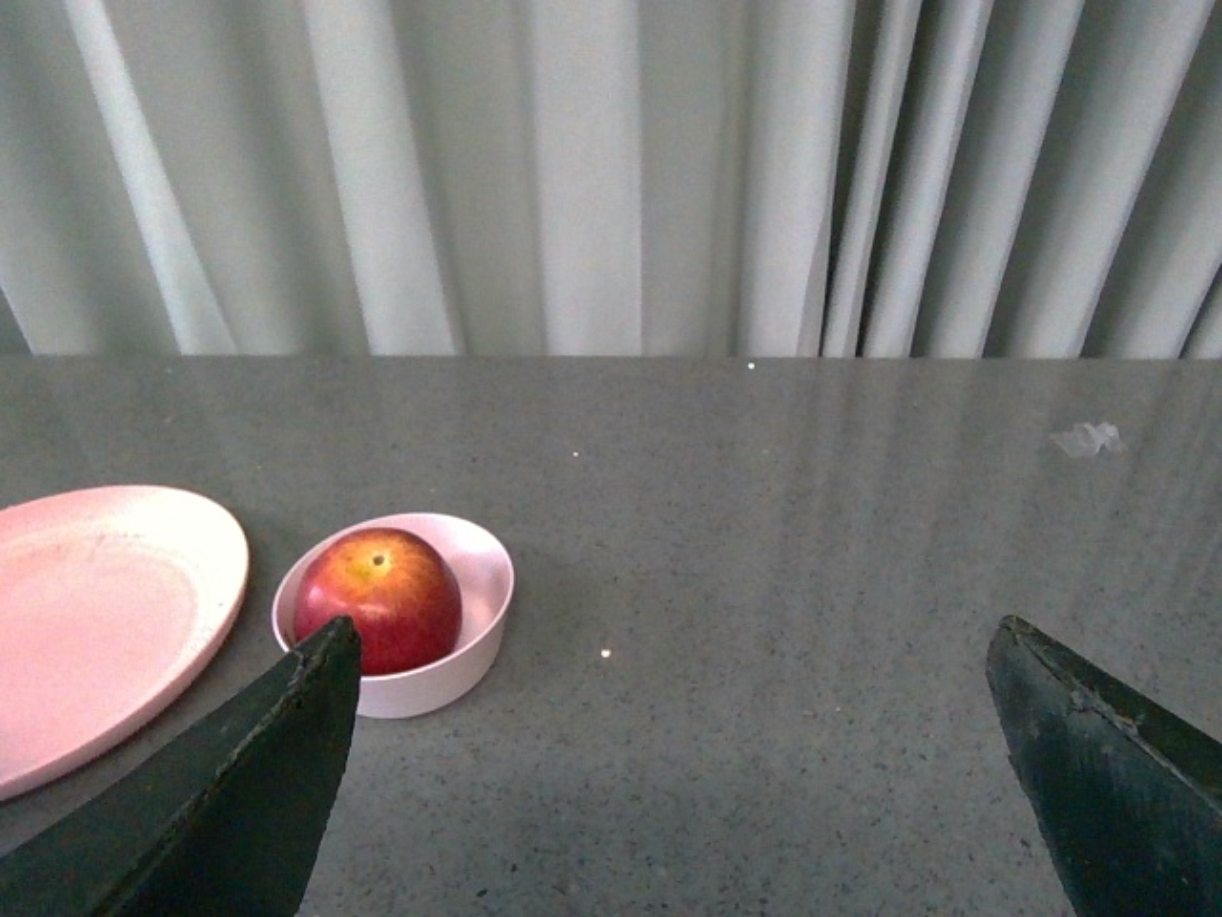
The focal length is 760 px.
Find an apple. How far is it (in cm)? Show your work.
Pixel: (384, 577)
Endpoints: (296, 600), (461, 600)
Span in the image = 461 - 296 = 165 px
Actual span ≈ 7.7 cm
Distance = focal length * actual span / span in the image = 760 * 7.7 / 165 = 35.5 cm
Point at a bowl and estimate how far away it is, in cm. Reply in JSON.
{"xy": [482, 564], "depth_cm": 41.8}
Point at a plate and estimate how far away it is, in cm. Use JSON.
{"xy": [121, 577], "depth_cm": 45.4}
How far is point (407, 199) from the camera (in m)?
0.65
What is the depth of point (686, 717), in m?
0.37
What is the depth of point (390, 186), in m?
0.64
